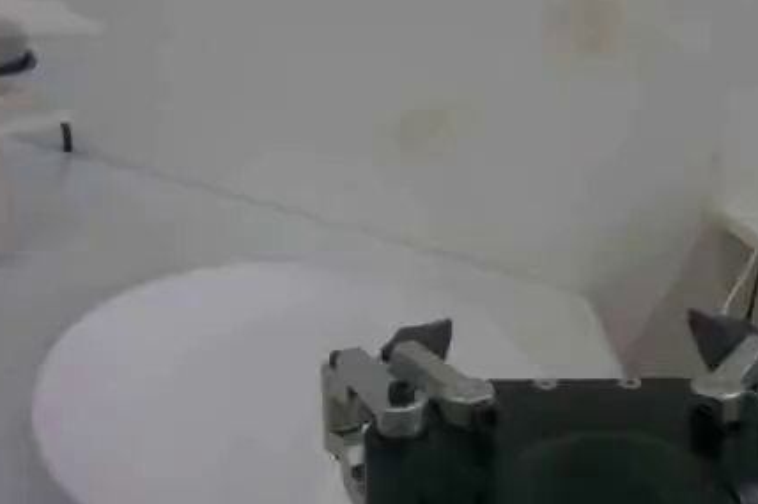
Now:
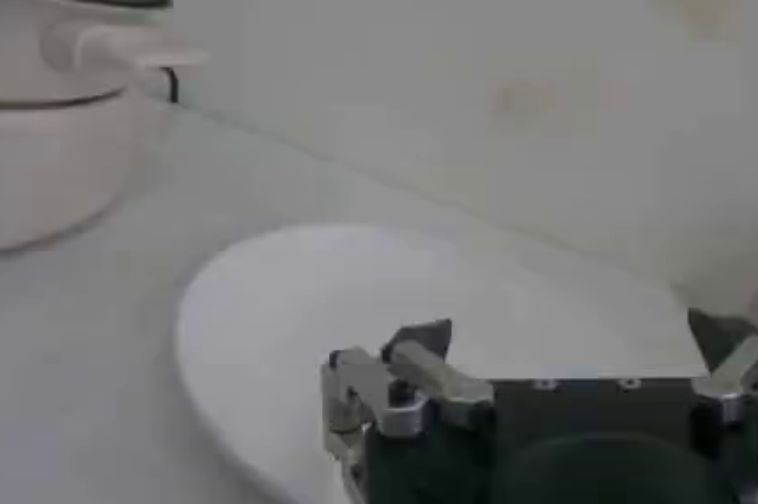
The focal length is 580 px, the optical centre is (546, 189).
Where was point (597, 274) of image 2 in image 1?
[508, 288]
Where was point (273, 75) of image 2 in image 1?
[169, 117]
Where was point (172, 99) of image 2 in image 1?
[66, 148]
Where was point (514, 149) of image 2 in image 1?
[419, 173]
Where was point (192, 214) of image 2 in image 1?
[76, 269]
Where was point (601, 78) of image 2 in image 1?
[497, 100]
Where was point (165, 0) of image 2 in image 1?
[26, 63]
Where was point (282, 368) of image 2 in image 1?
[156, 417]
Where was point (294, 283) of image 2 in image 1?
[177, 331]
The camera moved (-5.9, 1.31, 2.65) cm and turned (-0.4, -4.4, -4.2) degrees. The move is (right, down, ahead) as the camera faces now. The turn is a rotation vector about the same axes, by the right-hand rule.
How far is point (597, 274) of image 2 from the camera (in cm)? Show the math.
Same point in image 1: (508, 288)
Lens distortion: small
Corrected for the turn = (508, 288) rotated by (0.4, 4.4, 4.2) degrees = (546, 282)
Parallax in x = 546 − 597 = -51 px
Pixels from centre = 546 − 546 = 0 px
Depth = (focal length × move right − pixels from centre × move ahead) ÷ parallax = (580 × (-5.9) − 0 × 2.65) ÷ (-51) = (-3422 − 0) ÷ (-51) = -3422 ÷ (-51) = 67.1 cm
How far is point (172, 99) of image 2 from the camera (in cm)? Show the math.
Same point in image 1: (66, 148)
Lens distortion: too large to triangulate
Depth ≈ 64.0 cm
